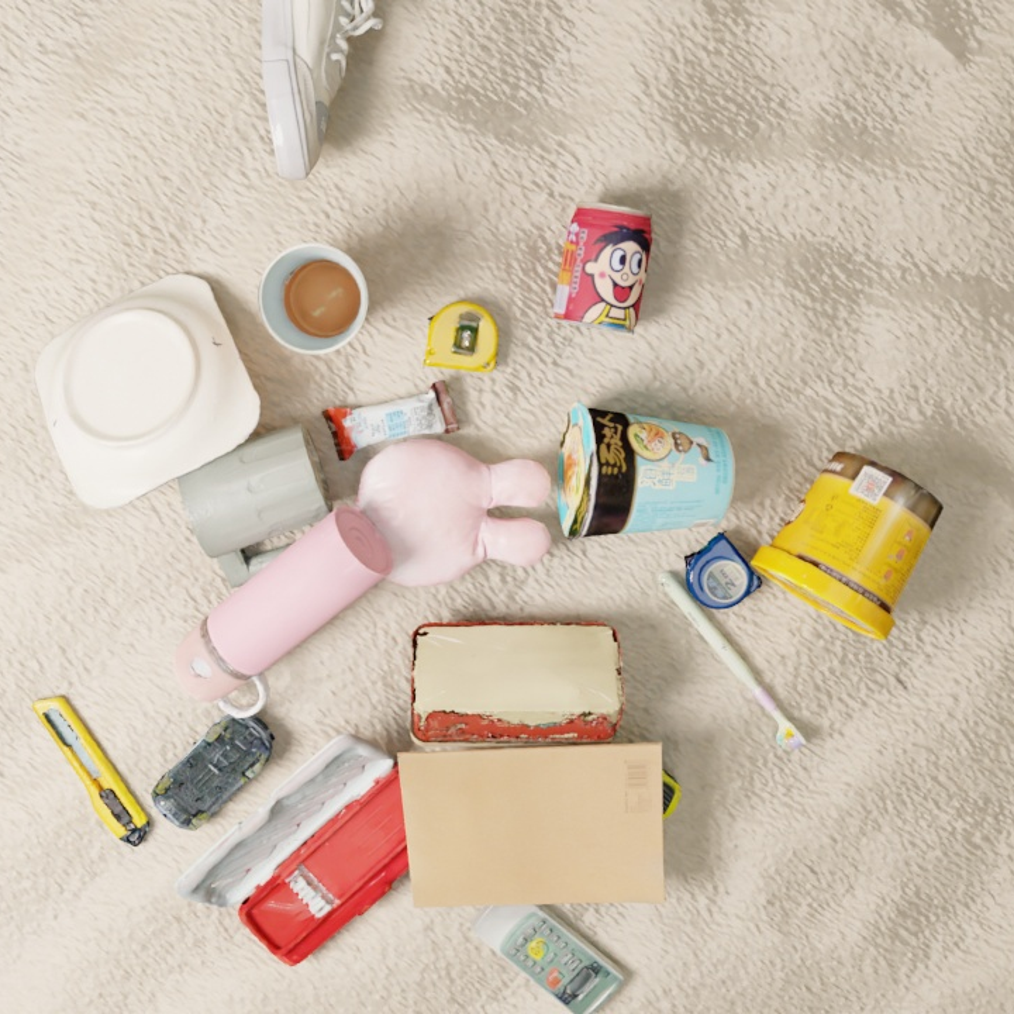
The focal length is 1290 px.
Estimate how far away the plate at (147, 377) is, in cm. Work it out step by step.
Endpoints: (51, 437), (235, 344)
Actual span: about 15.9 cm
Apparent span = sqrt((235 - 51)^2 + (437 - 344)^2) = 206 px
Depth = focal length * actual span / apparent span = 1290 * 15.9 / 206 = 99.6 cm
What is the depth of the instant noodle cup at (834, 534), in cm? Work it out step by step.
Endpoints: (894, 470), (814, 608)
Actual span: about 12.6 cm
Apparent span = sqrt((894 - 814)^2 + (608 - 470)^2) = 160 px
Depth = focal length * actual span / apparent span = 1290 * 12.6 / 160 = 101.6 cm
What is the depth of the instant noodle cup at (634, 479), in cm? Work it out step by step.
Endpoints: (558, 470), (734, 470)
Actual span: about 13.8 cm
Apparent span = 734 - 558 = 176 px
Depth = focal length * actual span / apparent span = 1290 * 13.8 / 176 = 101.1 cm
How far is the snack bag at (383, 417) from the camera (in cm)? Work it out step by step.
Endpoints: (332, 435), (452, 403)
Actual span: about 10.0 cm
Apparent span = sqrt((452 - 332)^2 + (435 - 403)^2) = 124 px
Depth = focal length * actual span / apparent span = 1290 * 10.0 / 124 = 104.0 cm
